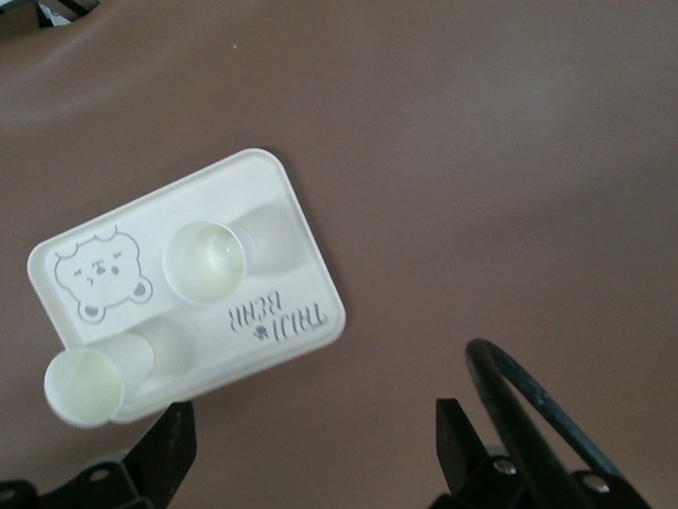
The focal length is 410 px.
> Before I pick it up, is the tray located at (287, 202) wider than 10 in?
Yep.
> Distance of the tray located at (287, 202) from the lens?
That's 42.8 cm.
